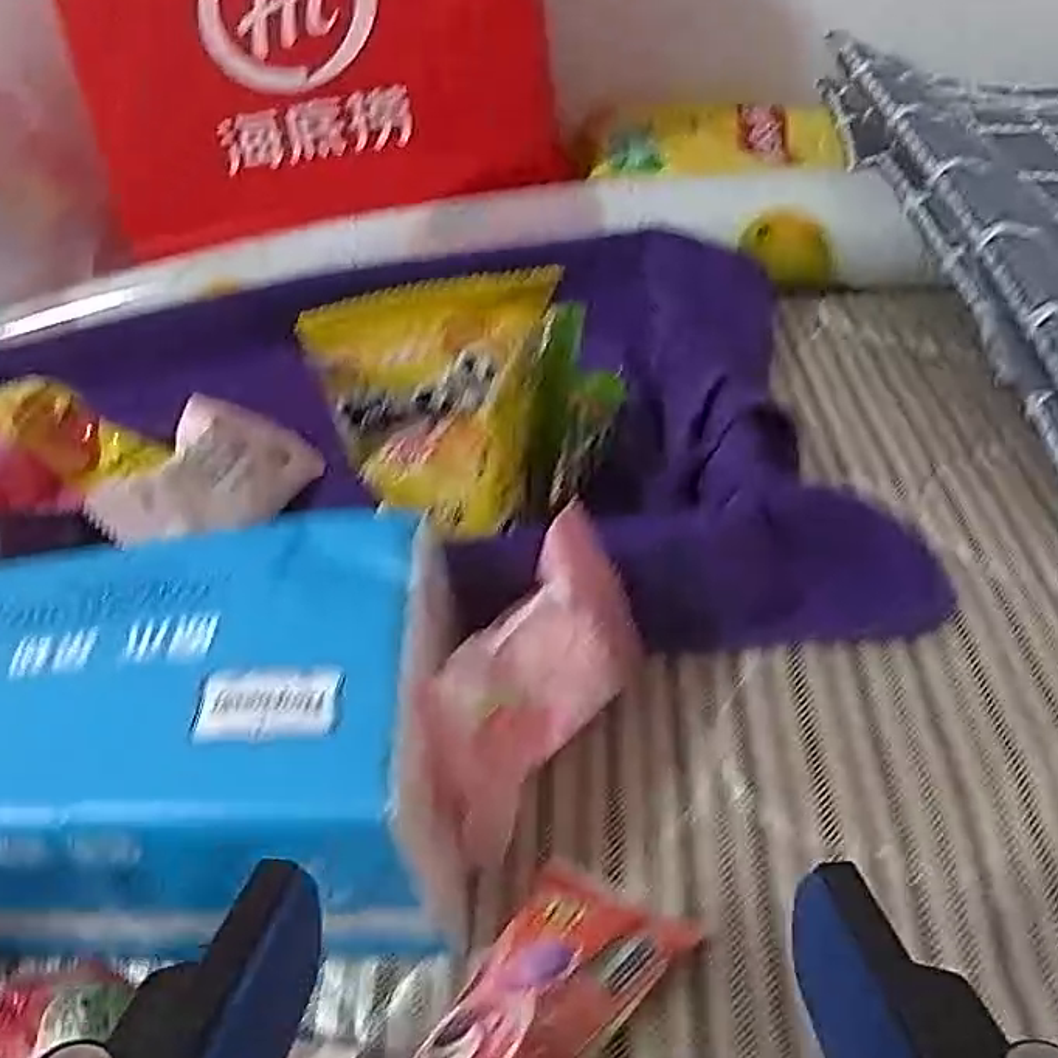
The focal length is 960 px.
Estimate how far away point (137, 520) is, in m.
0.268
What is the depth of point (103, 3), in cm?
33.9
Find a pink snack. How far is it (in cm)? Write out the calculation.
Pixel: (549, 667)
Endpoints: (466, 641), (584, 727)
Size in pixels = sqrt((584 - 466)^2 + (727 - 641)^2) = 146 px
True size: about 3.0 cm
Depth = focal length * true size / size in pixels = 960 * 3.0 / 146 = 19.7 cm
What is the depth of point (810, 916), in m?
0.106
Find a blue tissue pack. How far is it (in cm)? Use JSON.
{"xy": [58, 751], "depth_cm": 16.3}
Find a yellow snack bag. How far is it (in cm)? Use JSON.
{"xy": [428, 373], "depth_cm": 22.7}
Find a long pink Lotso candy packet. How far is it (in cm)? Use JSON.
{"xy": [584, 954], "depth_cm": 17.0}
